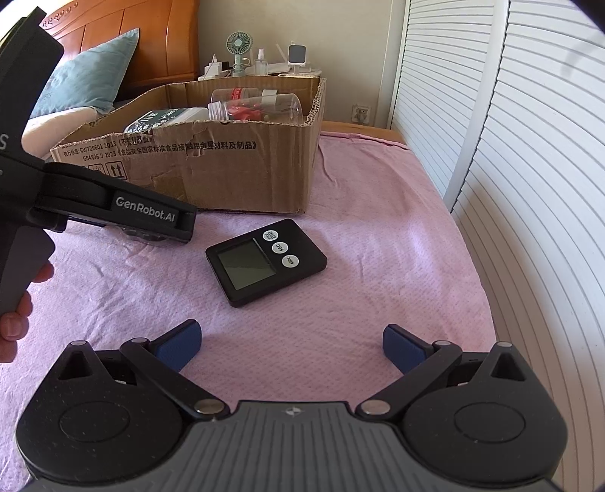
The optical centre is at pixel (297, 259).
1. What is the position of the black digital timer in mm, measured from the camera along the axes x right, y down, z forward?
(-20, 1, 182)
